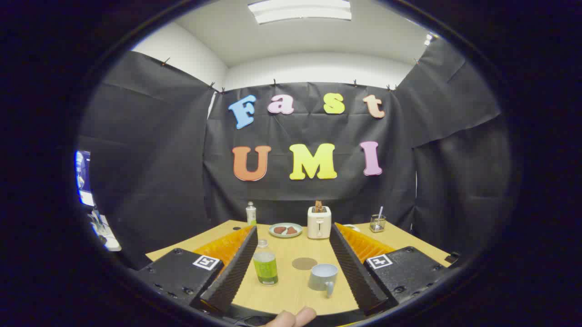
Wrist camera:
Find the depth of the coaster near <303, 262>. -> 44.7 cm
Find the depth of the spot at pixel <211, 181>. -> 108.9 cm
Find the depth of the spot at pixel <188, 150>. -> 93.2 cm
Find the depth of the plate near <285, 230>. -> 80.8 cm
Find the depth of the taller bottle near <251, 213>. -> 81.5 cm
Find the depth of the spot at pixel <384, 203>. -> 99.5 cm
